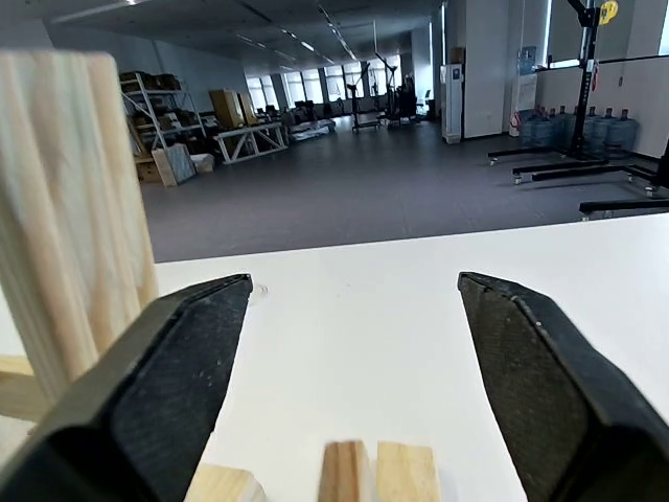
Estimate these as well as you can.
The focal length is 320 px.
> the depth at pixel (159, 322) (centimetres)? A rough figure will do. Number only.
6
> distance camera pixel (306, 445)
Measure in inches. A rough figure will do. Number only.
9
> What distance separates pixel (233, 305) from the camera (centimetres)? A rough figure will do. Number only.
9
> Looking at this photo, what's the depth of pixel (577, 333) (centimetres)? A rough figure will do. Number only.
6
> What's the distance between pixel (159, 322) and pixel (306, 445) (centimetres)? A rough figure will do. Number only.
20
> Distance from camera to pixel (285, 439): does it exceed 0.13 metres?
yes
